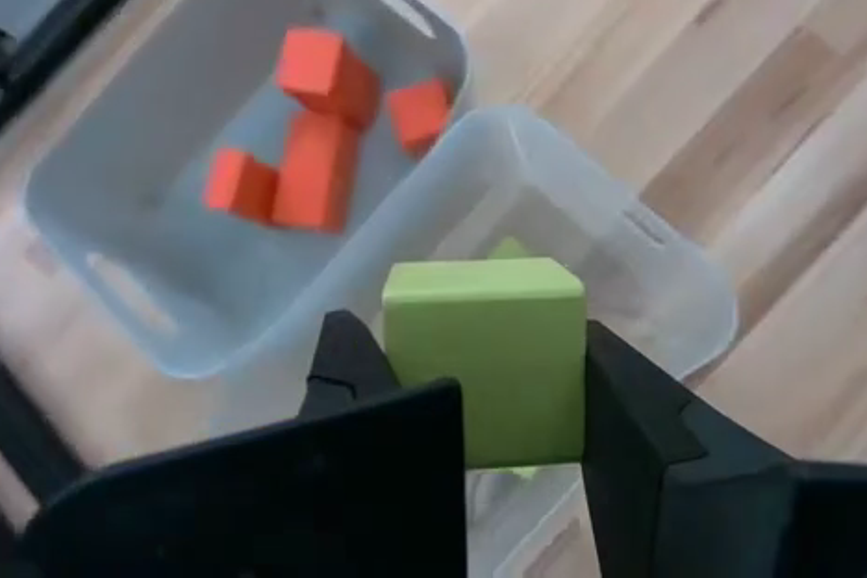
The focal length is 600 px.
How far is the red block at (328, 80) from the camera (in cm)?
30.0
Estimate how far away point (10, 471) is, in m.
0.316
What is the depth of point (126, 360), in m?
0.337
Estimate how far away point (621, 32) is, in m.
0.332
